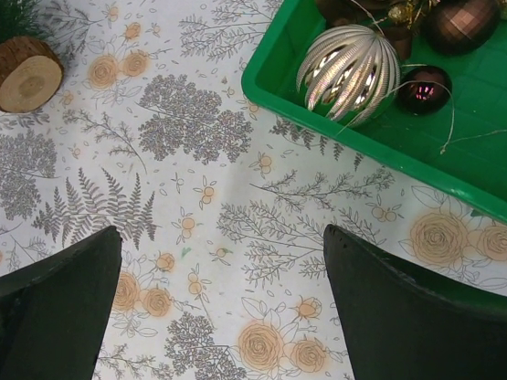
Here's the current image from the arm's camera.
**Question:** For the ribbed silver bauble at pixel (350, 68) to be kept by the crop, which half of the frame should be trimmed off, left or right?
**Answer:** Left

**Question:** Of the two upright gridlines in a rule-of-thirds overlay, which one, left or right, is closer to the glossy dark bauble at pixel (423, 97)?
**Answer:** Right

